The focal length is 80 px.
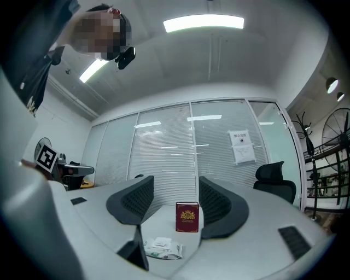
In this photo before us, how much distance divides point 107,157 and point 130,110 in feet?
3.843

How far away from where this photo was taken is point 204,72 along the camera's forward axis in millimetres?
1718

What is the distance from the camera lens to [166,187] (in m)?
0.991

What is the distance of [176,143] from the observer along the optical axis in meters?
1.200

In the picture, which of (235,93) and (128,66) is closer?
(235,93)

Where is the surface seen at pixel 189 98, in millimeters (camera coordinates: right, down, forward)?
(257, -742, 1490)

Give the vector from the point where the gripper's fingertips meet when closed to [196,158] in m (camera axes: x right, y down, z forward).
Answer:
(0.275, 0.224, 0.939)

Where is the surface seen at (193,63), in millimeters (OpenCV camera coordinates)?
(435, -1861, 1661)

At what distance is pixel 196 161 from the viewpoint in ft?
3.396

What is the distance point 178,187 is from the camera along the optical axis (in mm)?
962

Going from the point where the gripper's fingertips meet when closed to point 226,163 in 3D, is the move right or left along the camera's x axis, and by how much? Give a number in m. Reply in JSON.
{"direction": "right", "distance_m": 0.646}

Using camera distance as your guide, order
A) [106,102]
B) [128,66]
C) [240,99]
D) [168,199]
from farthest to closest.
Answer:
[106,102], [128,66], [240,99], [168,199]

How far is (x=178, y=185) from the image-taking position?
97.5cm

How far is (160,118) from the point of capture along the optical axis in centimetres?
145.7

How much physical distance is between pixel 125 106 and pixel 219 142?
2240 mm

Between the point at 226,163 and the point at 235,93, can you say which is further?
the point at 235,93

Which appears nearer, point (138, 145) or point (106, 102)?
point (138, 145)

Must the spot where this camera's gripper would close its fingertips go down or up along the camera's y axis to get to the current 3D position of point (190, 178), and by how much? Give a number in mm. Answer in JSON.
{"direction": "down", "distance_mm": 469}

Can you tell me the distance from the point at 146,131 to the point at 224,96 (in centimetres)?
156.6

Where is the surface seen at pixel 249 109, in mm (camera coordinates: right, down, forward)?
(1297, -493, 1140)

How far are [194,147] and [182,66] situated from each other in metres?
2.060

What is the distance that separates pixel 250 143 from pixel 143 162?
1608 mm

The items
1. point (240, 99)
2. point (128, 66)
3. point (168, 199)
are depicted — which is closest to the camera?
point (168, 199)

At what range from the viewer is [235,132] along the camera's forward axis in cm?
105.8

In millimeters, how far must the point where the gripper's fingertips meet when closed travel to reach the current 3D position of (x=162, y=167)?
1083

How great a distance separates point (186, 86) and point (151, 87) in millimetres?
911

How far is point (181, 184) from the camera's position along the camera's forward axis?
970mm
